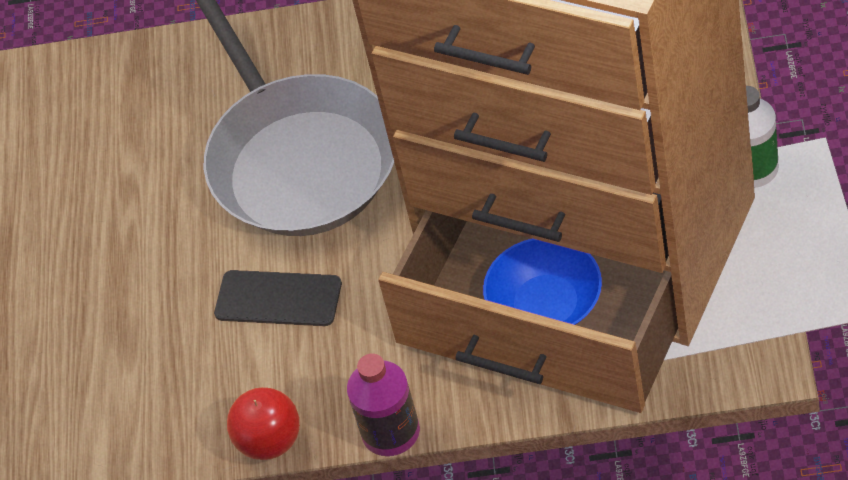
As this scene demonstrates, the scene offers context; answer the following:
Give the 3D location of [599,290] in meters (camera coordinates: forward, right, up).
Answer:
(3.011, 0.200, -0.058)

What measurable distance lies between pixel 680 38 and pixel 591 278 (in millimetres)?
450

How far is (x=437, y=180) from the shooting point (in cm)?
292.3

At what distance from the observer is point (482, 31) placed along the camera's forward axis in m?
2.662

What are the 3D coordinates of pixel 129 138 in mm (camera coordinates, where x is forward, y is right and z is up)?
(3318, -370, 127)

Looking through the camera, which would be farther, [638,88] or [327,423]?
[327,423]

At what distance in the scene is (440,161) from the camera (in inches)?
113.75

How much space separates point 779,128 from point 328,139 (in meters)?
1.086

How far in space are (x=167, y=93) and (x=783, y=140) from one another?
3.797 feet

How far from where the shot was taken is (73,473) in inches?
119.39

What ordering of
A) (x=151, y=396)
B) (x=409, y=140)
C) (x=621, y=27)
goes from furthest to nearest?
1. (x=151, y=396)
2. (x=409, y=140)
3. (x=621, y=27)

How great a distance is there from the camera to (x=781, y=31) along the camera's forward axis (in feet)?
13.876

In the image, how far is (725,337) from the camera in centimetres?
300.6

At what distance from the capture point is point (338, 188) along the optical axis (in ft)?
10.549

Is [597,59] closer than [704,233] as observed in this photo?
Yes

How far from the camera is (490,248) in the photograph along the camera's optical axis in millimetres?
3114

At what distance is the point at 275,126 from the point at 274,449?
1.638ft
